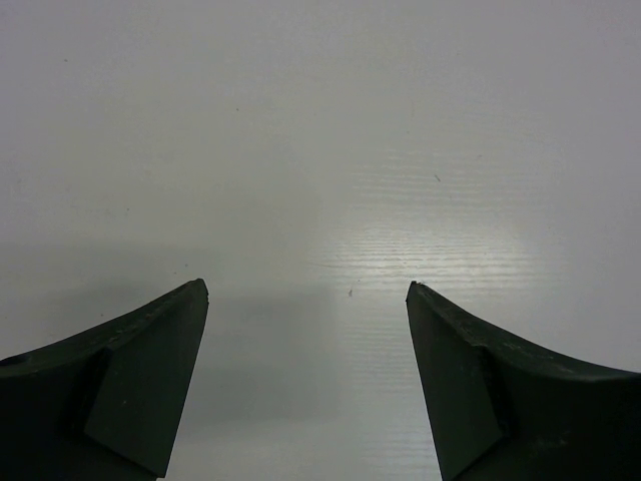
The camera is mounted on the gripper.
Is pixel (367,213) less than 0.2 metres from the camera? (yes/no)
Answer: No.
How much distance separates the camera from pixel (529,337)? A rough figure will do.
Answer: About 0.25 metres from the camera.
